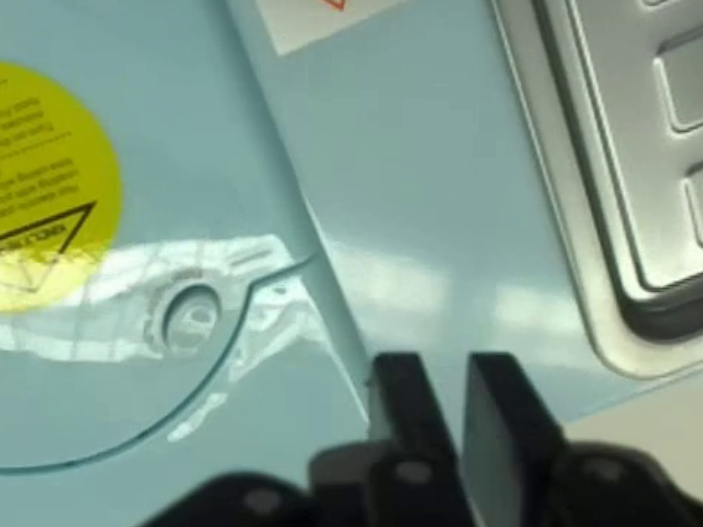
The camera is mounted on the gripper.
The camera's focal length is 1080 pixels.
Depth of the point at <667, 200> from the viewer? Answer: ~0.296 m
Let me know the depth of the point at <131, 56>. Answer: ~0.246 m
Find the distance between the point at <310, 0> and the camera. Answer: ~0.252 m
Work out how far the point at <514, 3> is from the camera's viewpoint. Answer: ~0.261 m
